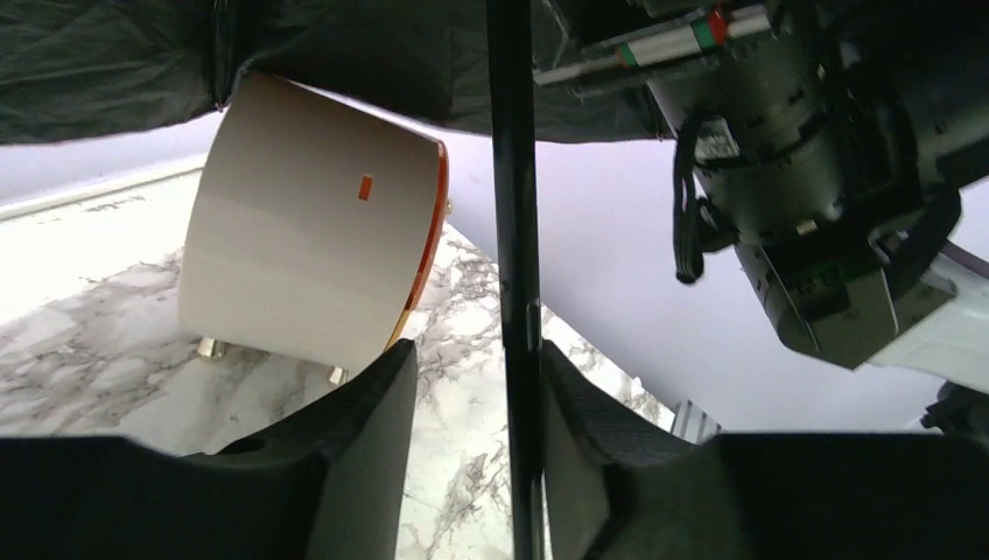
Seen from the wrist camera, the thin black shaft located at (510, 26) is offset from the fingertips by 0.010 m to the right.
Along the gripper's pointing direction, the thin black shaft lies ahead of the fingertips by 0.026 m.
